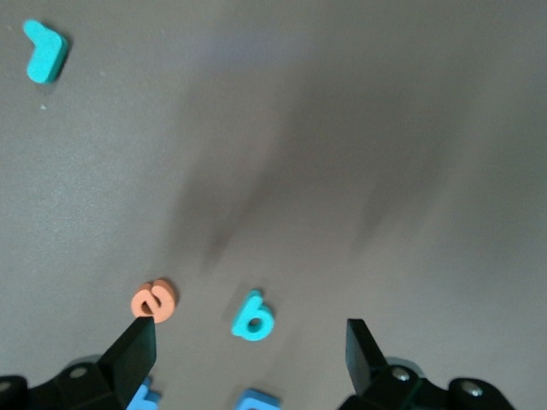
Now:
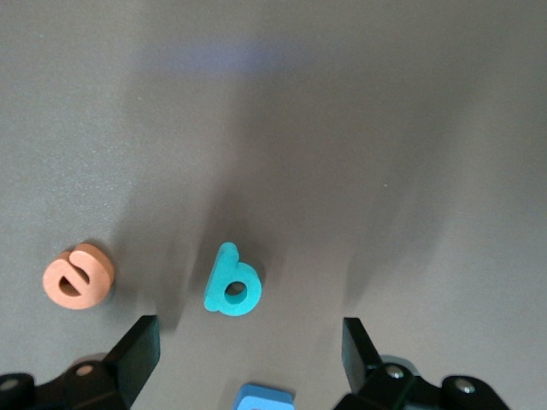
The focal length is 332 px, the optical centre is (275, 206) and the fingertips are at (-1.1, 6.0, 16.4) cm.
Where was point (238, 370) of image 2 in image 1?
[245, 378]
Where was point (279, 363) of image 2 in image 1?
[274, 376]
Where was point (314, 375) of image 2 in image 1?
[299, 388]
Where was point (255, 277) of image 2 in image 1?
[270, 316]
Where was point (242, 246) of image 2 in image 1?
[264, 293]
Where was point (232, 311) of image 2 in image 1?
[250, 337]
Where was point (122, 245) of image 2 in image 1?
[184, 283]
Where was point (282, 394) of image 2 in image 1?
[272, 399]
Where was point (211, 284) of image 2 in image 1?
[239, 318]
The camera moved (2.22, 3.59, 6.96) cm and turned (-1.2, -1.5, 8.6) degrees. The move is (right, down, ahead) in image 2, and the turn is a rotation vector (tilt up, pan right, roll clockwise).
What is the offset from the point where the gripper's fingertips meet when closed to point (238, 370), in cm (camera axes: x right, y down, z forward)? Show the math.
Same point in image 1: (245, 378)
Lens distortion: small
Corrected for the turn = (245, 378) rotated by (1.2, 1.5, -8.6) degrees = (279, 371)
Parallax in x = 279 - 238 = 41 px
Pixels from centre = 279 - 275 = 4 px
Depth = (focal length * move right - pixels from centre * move ahead) / parallax = (332 * 2.22 - 4 * 6.96) / 41 = (737.04 - 27.84) / 41 = 709.2 / 41 = 17.3 cm
Right of the camera = (x - centre x) * depth / focal length = (238 - 275) * 17.3 / 332 = -1.9 cm
Down from the camera = (y - centre y) * depth / focal length = (370 - 206) * 17.3 / 332 = 8.5 cm
From the fingertips = (right, down, depth) - fingertips = (-1.9, 8.5, 17.3) - (-1.1, 6.0, 16.4) = (-0.8, 2.5, 0.9) cm
Would the fingertips close on that exact spot? no
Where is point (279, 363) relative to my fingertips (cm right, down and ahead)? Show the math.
Same point in image 1: (274, 376)
Lens distortion: small
Corrected for the turn = (274, 376) rotated by (1.2, 1.5, -8.6) degrees = (307, 365)
Parallax in x = 307 - 279 = 28 px
Pixels from centre = 307 - 275 = 32 px
Depth = (focal length * move right - pixels from centre * move ahead) / parallax = (332 * 2.22 - 32 * 6.96) / 28 = (737.04 - 222.72) / 28 = 514.32 / 28 = 18.4 cm
Right of the camera = (x - centre x) * depth / focal length = (279 - 275) * 18.4 / 332 = 0.2 cm
Down from the camera = (y - centre y) * depth / focal length = (363 - 206) * 18.4 / 332 = 8.7 cm
From the fingertips = (right, down, depth) - fingertips = (0.2, 8.7, 18.4) - (-1.1, 6.0, 16.4) = (1.3, 2.7, 2.0) cm
Would the fingertips close on that exact spot? no
